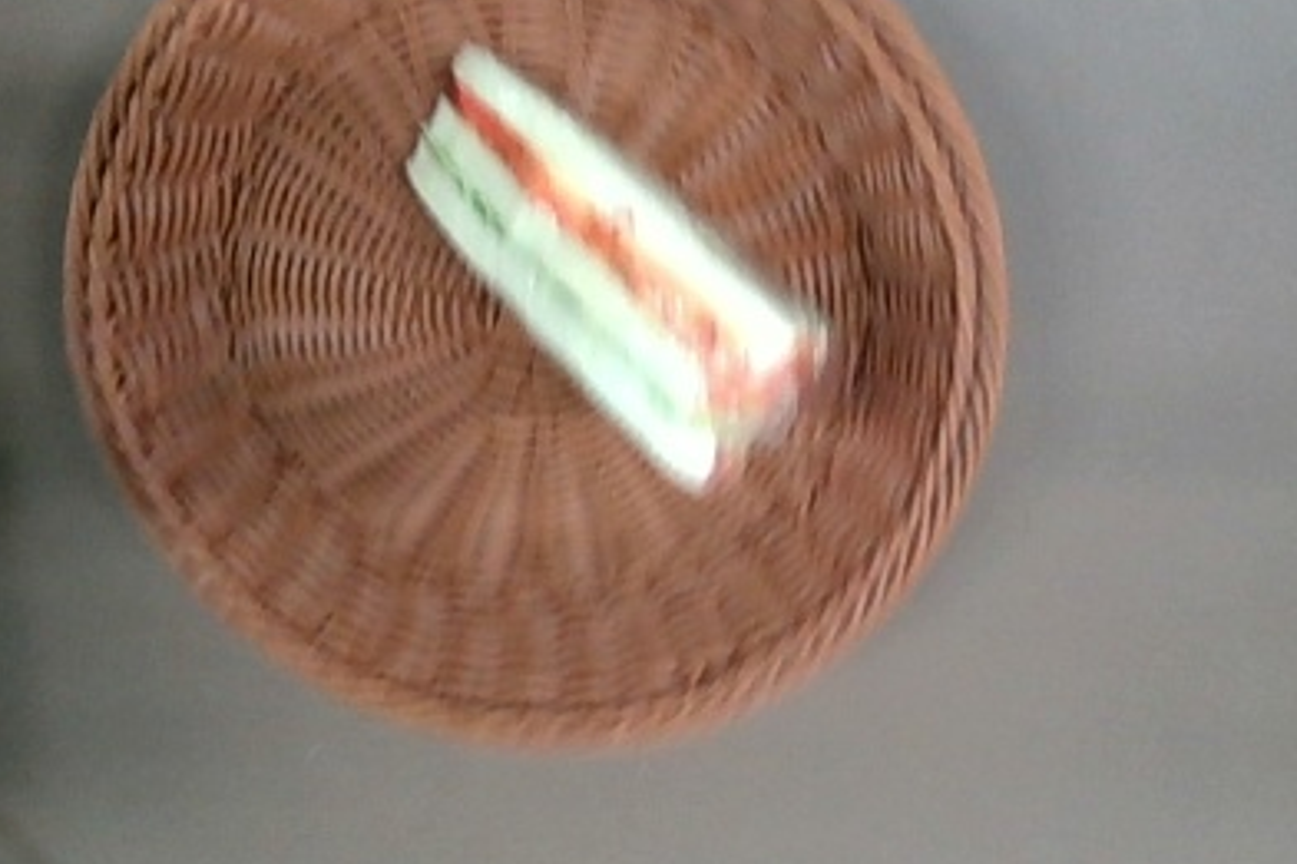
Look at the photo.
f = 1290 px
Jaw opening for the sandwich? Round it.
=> roughly 5 cm
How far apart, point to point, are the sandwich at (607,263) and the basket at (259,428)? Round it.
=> roughly 17 cm
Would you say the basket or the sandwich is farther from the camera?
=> the basket
